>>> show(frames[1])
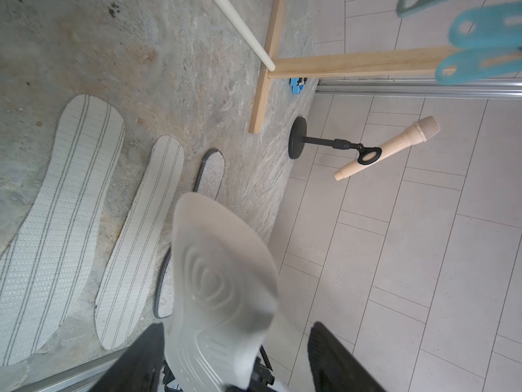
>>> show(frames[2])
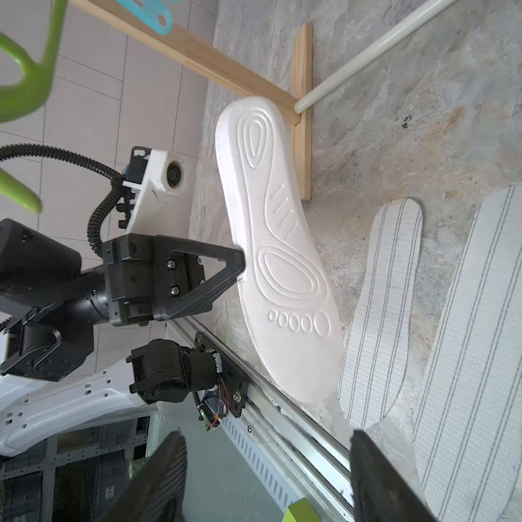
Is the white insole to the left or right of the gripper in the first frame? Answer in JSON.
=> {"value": "left"}
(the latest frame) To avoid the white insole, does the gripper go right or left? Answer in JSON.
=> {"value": "left"}
